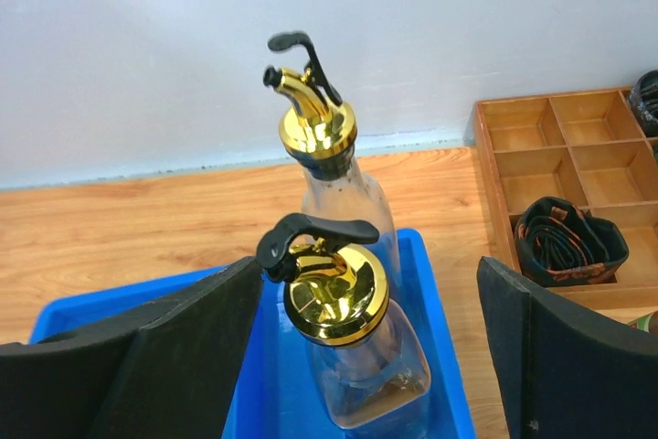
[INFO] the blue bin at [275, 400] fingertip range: 27.6 cm
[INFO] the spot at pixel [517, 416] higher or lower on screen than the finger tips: lower
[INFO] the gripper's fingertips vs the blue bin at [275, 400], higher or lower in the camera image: higher
